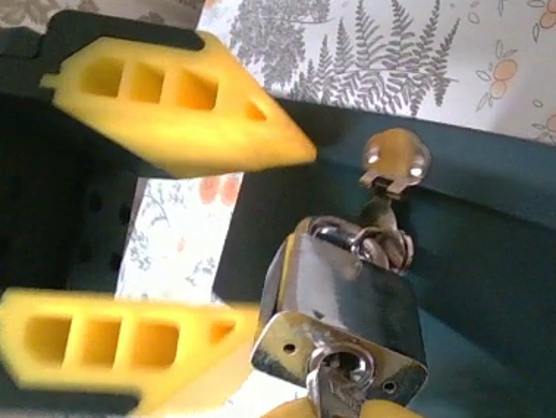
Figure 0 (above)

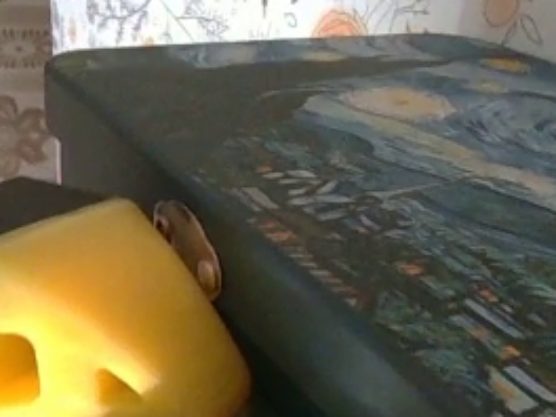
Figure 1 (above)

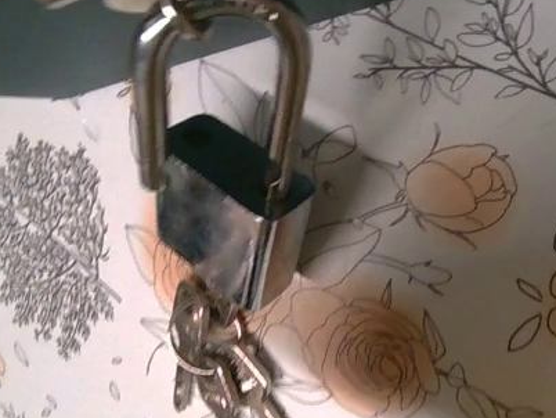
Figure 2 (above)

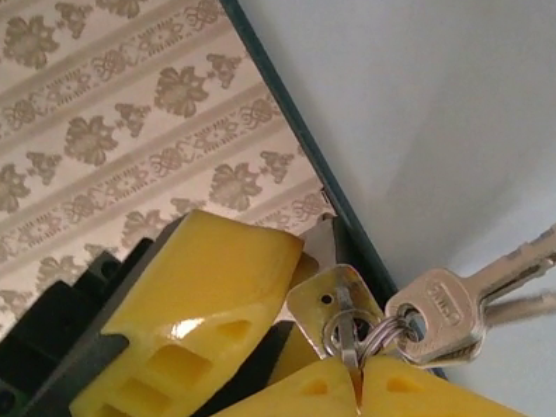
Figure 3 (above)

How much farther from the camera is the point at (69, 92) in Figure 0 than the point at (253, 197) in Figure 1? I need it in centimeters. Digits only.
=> 2.1
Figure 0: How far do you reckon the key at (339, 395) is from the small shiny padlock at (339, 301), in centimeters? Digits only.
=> 1.8
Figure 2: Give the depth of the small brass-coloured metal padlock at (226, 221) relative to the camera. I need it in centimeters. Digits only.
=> 9.7
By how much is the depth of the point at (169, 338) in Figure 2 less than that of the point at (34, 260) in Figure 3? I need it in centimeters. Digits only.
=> 64.7
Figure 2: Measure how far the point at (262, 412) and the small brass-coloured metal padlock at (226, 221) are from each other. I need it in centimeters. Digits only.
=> 5.3
